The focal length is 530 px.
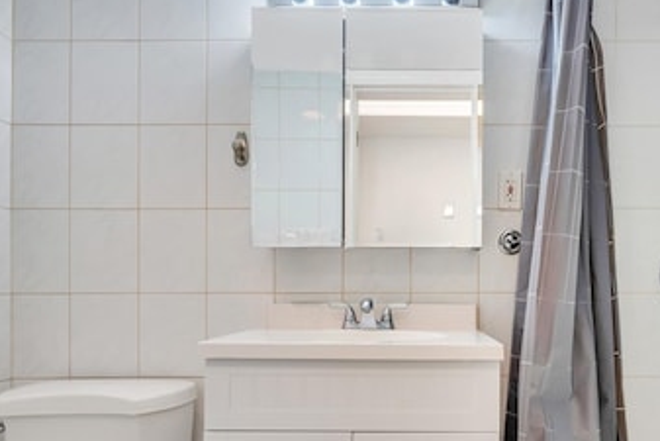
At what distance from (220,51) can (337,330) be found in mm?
933

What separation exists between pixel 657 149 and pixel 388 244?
0.89 metres

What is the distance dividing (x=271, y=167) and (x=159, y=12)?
0.61 metres

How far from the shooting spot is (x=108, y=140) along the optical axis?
5.97 ft

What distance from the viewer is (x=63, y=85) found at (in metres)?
1.86

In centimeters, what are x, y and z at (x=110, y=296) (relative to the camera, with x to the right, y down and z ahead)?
(-65, 25, 176)

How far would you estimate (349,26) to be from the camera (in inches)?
64.8

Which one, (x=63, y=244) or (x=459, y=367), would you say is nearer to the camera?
(x=459, y=367)

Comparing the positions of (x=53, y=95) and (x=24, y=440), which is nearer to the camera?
(x=24, y=440)

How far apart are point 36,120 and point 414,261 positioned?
4.07ft

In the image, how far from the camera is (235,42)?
5.88 ft

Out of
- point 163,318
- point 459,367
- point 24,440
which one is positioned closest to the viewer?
point 459,367

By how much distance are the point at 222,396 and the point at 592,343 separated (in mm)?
912

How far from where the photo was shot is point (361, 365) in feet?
3.90

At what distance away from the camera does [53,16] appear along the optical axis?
1.89m

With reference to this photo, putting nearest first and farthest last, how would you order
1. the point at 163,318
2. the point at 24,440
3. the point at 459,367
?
the point at 459,367 < the point at 24,440 < the point at 163,318

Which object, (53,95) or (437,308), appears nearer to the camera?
(437,308)

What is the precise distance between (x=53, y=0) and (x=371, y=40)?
3.27 feet

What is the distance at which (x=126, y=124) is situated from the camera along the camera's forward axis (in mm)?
1816

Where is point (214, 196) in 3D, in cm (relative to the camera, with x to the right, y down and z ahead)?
(-34, -6, 175)

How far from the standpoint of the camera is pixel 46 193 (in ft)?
6.00

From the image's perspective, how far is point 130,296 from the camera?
5.74 ft

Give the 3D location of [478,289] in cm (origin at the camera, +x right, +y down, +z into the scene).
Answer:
(47, 21, 158)
